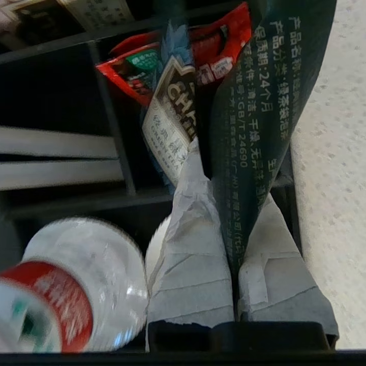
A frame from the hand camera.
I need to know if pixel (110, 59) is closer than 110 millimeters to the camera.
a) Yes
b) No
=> b
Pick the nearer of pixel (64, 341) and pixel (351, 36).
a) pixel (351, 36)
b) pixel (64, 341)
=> b
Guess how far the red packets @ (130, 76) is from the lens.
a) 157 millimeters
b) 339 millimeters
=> a
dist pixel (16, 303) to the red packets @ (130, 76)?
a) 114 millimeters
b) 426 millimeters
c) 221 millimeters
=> a
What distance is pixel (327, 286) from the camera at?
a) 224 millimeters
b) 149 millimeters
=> a
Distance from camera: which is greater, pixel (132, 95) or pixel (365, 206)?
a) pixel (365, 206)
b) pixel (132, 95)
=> a
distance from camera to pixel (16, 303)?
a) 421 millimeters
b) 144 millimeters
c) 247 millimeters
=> b
